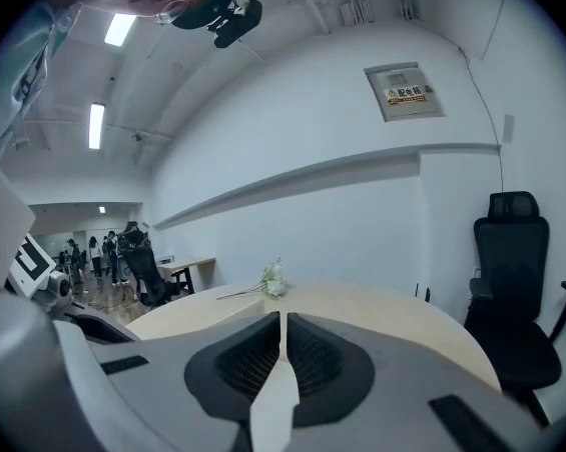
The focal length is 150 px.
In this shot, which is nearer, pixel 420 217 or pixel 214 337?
pixel 214 337

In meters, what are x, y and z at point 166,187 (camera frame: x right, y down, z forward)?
(-2.256, -0.778, 2.512)

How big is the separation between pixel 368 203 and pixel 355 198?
0.10m

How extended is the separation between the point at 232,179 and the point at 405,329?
1664 millimetres

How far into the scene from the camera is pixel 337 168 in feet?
3.69

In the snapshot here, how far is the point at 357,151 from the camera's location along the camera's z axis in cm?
91.2

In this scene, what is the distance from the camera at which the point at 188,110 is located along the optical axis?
194.4 centimetres

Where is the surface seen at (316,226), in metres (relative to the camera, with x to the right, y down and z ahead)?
(0.271, 0.003, 1.225)

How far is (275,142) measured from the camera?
1.24 metres

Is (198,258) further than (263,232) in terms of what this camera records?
Yes

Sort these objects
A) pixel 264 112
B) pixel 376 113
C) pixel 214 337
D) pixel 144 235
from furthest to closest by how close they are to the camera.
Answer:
pixel 144 235, pixel 264 112, pixel 376 113, pixel 214 337

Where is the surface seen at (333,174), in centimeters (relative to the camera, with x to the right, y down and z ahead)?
(39.5, -41.3, 114.6)

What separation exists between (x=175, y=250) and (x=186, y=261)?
112.2cm

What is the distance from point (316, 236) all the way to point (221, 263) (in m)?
1.31

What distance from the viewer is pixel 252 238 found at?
157.3 cm

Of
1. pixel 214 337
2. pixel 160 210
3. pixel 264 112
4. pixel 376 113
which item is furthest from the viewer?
pixel 160 210

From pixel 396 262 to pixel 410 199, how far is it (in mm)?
456

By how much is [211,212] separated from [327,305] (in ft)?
6.18

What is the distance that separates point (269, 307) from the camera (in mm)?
500

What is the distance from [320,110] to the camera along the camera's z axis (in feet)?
3.38

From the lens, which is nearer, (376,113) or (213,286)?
(376,113)

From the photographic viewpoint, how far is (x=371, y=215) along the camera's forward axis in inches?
39.62

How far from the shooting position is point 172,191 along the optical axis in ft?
7.68
